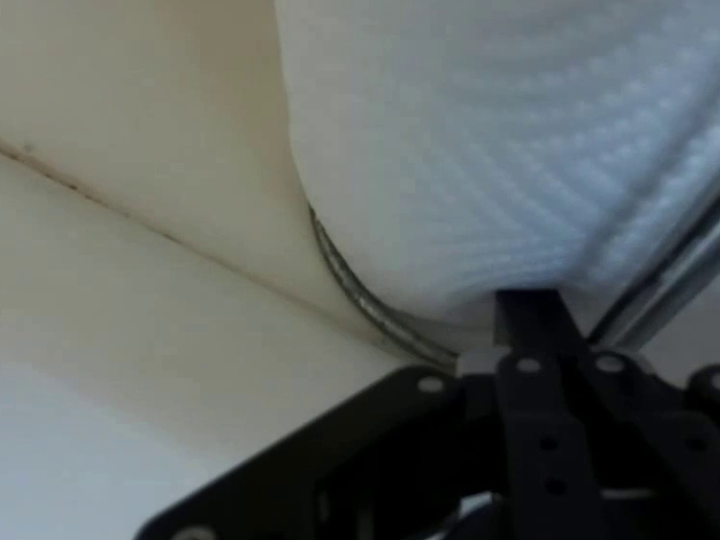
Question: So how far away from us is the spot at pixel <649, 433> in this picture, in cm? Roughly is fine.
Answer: 10 cm.

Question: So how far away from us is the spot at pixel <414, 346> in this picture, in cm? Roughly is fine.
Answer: 19 cm.

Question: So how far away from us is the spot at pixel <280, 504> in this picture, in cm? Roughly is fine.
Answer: 9 cm.

